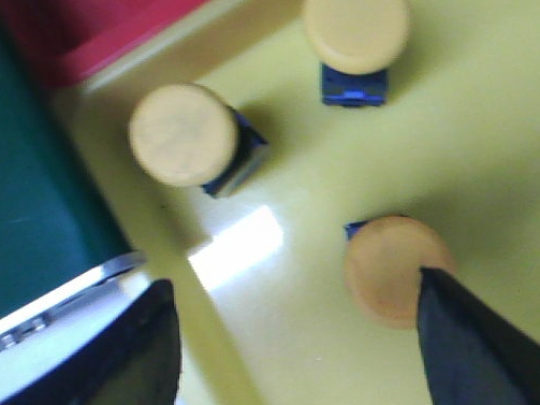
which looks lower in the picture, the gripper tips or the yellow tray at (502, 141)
the gripper tips
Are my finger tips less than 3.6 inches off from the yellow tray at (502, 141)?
no
